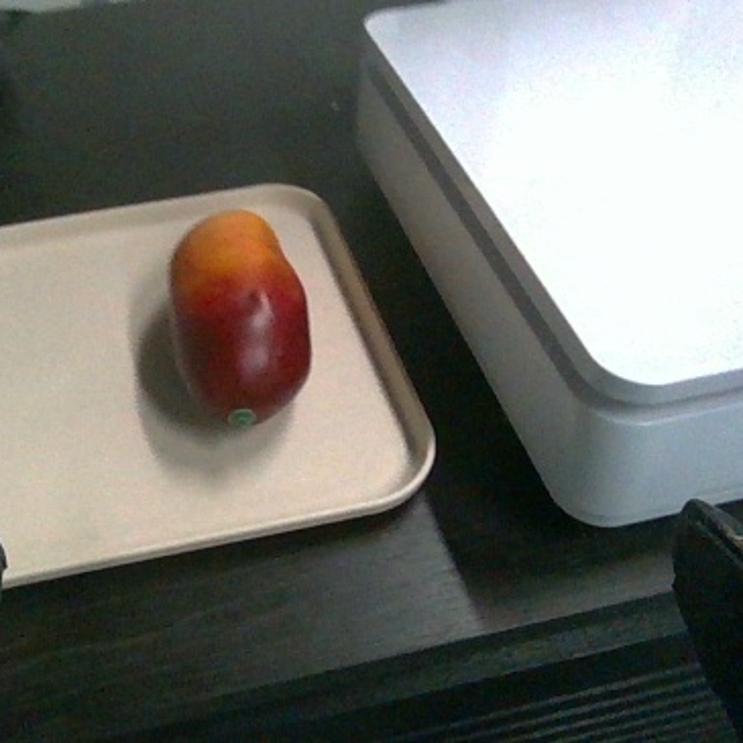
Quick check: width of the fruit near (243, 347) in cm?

5.7

